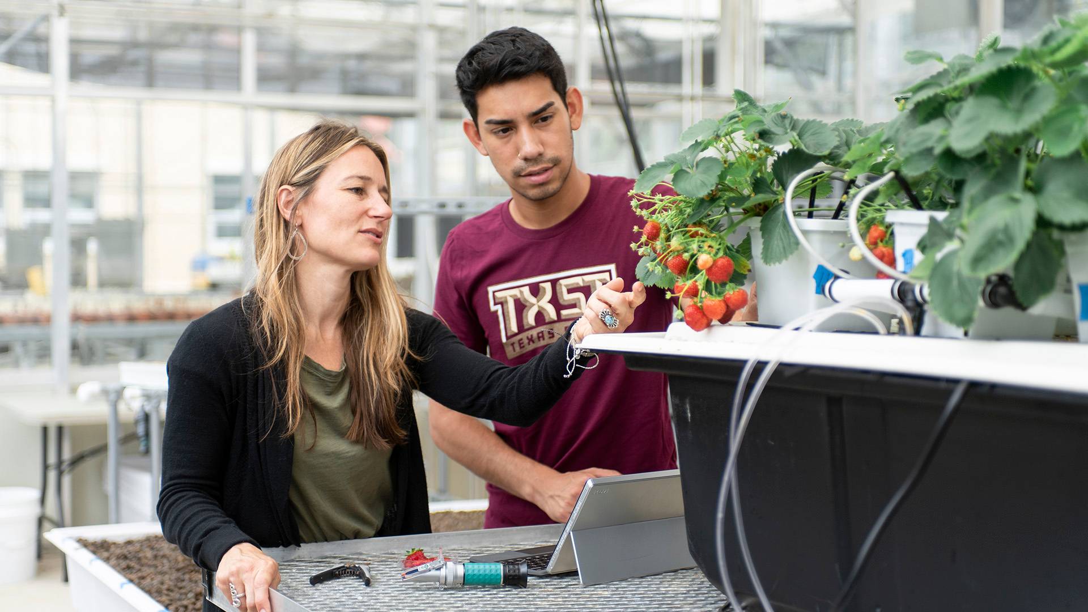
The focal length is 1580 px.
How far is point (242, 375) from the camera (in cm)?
268.2
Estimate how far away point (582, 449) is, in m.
3.218
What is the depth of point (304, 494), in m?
2.714
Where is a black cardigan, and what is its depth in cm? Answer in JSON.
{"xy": [259, 466], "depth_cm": 266.0}
